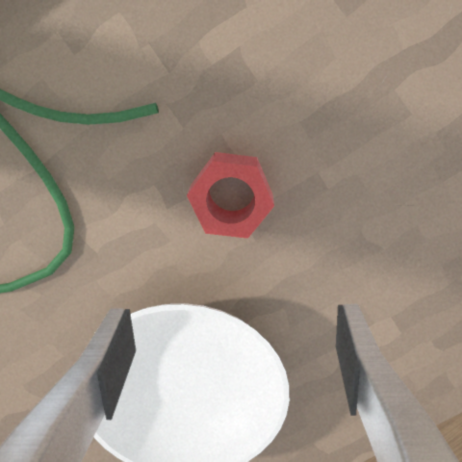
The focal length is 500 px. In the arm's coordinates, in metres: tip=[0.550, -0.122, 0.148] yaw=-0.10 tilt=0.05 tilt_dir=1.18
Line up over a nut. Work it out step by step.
Nut: pixel (221, 217)
Where the gripper would land: (242, 205)
Offset right in the picture ~ -0.010 m
Offset up in the picture ~ -0.002 m
Picture right, in the arm's axes = (cos(yaw), sin(yaw)) = (cos(-0.10), sin(-0.10)) = (0.995, -0.100)
Picture up, in the arm's axes = (-sin(yaw), cos(yaw)) = (0.100, 0.995)
Move = offset right * picture right + offset up * picture up = -0.010 * (0.995, -0.100) + (-0.002) * (0.100, 0.995) = (-0.010, -0.001) m
Target = tip + move = (0.550, -0.122) + (-0.010, -0.001) = (0.540, -0.123) m
Length of the move = sqrt((-0.010)**2 + (-0.001)**2) = 0.010 m
Lined up before moving (within 0.02 m)? 0.010 < 0.02, so yes
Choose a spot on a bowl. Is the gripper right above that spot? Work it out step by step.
Bowl: pixel (196, 390)
Where the gripper would land: (242, 205)
Offset right in the picture ~ -0.032 m
Offset up in the picture ~ -0.121 m
Picture right, in the arm's axes = (cos(yaw), sin(yaw)) = (cos(-0.10), sin(-0.10)) = (0.995, -0.100)
Picture up, in the arm's axes = (-sin(yaw), cos(yaw)) = (0.100, 0.995)
Move = offset right * picture right + offset up * picture up = -0.032 * (0.995, -0.100) + (-0.121) * (0.100, 0.995) = (-0.044, -0.117) m
Target = tip + move = (0.550, -0.122) + (-0.044, -0.117) = (0.506, -0.239) m
Length of the move = sqrt((-0.044)**2 + (-0.117)**2) = 0.125 m
Lined up (within 0.02 m)? 0.125 >= 0.02, so no
